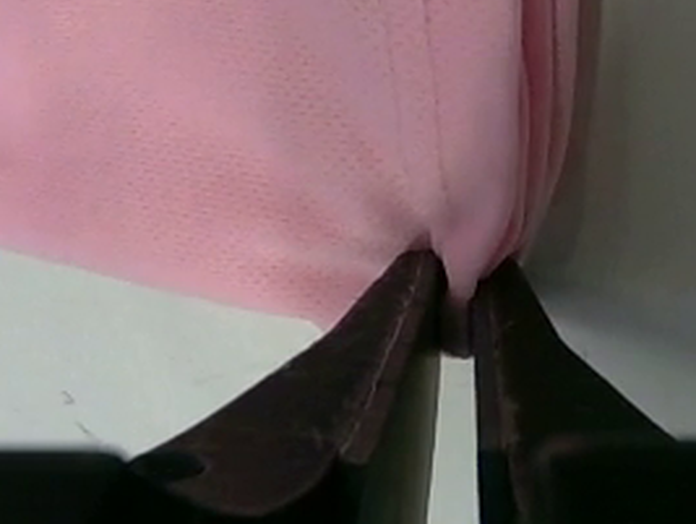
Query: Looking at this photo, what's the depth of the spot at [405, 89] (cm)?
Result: 13 centimeters
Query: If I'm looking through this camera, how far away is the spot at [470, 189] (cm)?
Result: 13 centimeters
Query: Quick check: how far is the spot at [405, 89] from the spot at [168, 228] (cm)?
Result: 6 centimeters
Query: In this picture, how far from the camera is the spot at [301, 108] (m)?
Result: 0.14 meters
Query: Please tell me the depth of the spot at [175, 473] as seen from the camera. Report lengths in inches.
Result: 3 inches
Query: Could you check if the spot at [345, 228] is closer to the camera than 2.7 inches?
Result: no
